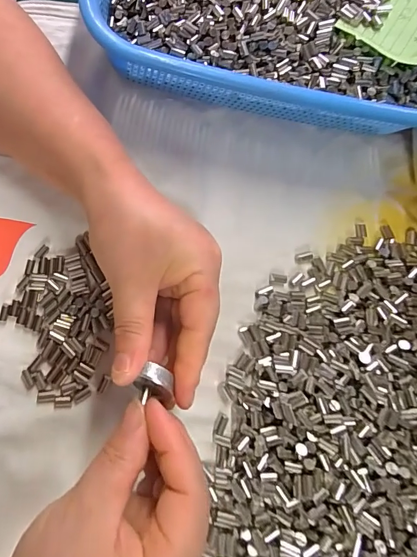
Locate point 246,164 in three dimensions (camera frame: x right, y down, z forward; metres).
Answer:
(0.029, -0.091, 0.296)

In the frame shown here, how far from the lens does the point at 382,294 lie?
0.312m

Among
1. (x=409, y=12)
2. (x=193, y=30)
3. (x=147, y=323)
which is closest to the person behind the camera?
(x=147, y=323)

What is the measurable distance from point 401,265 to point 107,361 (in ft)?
0.710

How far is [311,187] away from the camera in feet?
1.016

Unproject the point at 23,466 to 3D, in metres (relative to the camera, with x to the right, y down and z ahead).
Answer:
(-0.117, 0.108, 0.258)

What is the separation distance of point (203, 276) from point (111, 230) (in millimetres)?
54

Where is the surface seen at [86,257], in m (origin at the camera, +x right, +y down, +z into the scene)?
(-0.086, -0.017, 0.263)

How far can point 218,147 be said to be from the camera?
0.951 ft

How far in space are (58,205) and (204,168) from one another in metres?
0.113

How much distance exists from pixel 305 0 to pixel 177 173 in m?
0.161

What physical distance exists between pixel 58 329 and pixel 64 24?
0.234m

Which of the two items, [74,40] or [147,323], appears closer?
[147,323]

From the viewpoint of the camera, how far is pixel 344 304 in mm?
312

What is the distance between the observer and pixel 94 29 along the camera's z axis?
0.192 metres

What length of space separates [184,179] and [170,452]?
0.553 ft

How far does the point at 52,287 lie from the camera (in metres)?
0.258

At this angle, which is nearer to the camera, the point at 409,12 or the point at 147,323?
the point at 147,323

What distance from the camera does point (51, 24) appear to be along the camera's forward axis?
0.246 metres

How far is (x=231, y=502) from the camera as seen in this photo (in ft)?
0.953

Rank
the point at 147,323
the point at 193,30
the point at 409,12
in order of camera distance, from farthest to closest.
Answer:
1. the point at 409,12
2. the point at 193,30
3. the point at 147,323

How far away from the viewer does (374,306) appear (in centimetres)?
31.0

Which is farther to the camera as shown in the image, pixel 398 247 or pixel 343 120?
pixel 398 247
